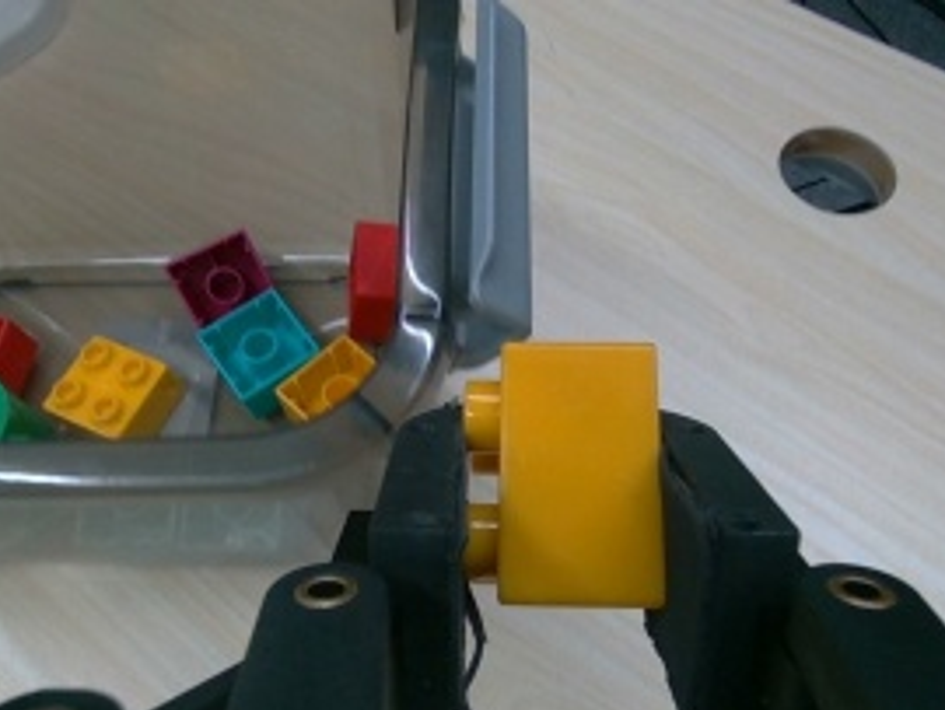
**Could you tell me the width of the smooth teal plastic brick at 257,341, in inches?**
1.3 inches

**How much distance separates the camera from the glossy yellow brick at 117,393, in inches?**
10.3 inches

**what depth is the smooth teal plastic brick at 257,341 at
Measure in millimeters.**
271 millimeters

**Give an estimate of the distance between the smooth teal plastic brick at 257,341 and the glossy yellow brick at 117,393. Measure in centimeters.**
5.1 centimeters

